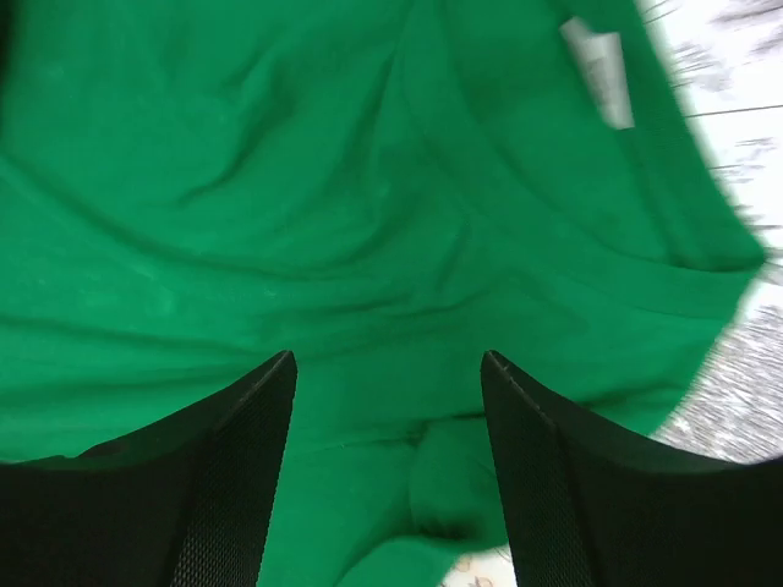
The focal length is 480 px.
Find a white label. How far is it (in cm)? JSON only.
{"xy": [600, 73], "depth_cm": 17.5}
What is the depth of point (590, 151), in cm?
18.4
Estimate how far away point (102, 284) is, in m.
0.24
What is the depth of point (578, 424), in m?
0.09
